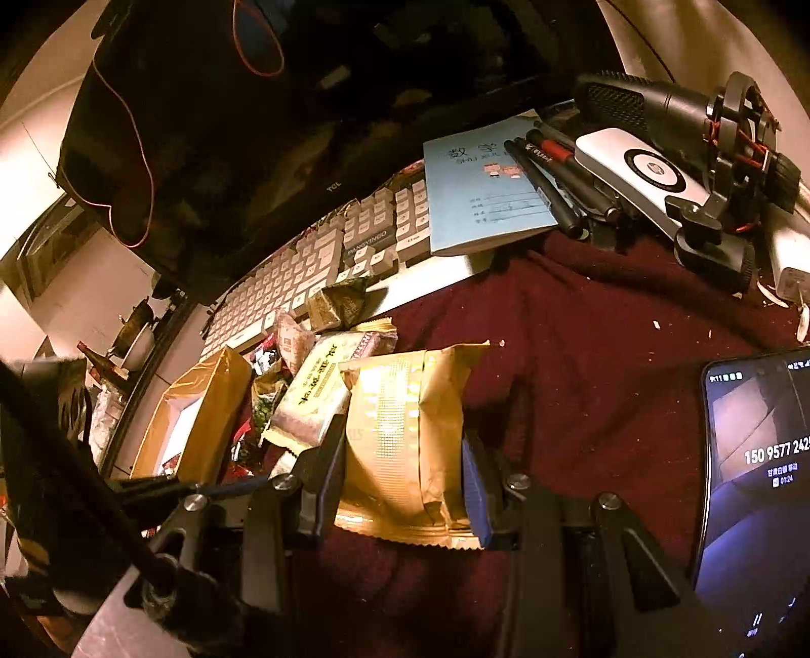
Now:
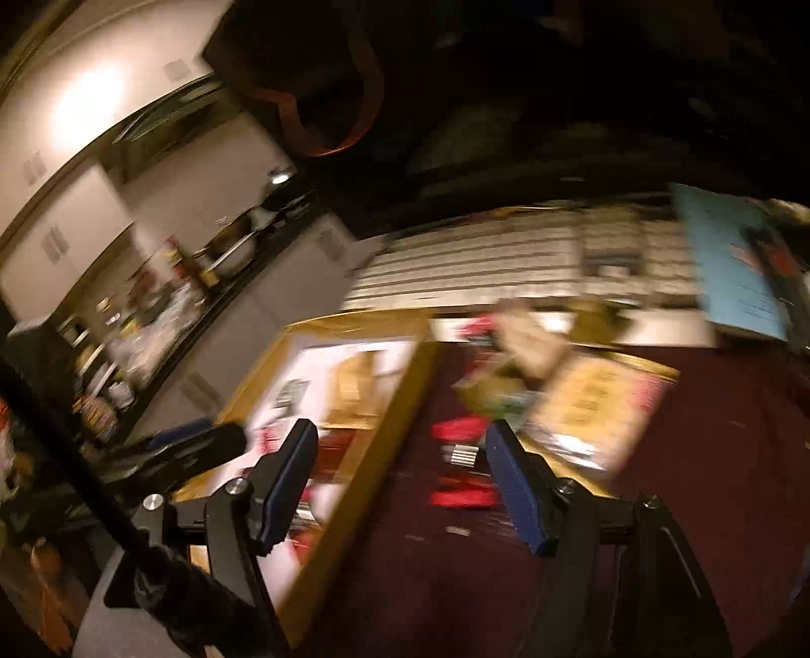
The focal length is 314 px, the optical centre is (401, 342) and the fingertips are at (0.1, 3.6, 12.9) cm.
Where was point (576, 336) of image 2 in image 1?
[313, 325]
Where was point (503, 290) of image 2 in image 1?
[282, 308]
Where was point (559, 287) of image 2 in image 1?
[317, 287]
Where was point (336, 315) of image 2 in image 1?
[185, 375]
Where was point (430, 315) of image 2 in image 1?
[243, 351]
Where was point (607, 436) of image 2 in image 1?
[326, 404]
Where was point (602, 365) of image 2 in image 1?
[330, 341]
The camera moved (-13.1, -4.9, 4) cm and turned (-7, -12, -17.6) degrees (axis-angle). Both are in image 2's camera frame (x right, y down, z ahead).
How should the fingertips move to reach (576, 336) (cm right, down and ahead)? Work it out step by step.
Match in image 1: (313, 325)
Lens distortion: too large to triangulate
Depth by eye: about 19.7 cm
Right of the camera: about 12.4 cm
Down from the camera: about -0.5 cm
From the fingertips = (right, down, depth) - fingertips = (12.4, -0.5, 19.7) - (0.1, 3.6, 12.9) = (12.3, -4.1, 6.8) cm
Would the fingertips close on that exact spot? no
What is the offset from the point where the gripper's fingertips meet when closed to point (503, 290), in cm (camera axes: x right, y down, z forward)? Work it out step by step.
Match in image 1: (282, 308)
Lens distortion: too large to triangulate
Depth by eye: about 27.2 cm
Right of the camera: about 9.4 cm
Down from the camera: about -4.7 cm
From the fingertips = (right, down, depth) - fingertips = (9.4, -4.7, 27.2) - (0.1, 3.6, 12.9) = (9.3, -8.3, 14.3) cm
Would the fingertips close on that exact spot? no
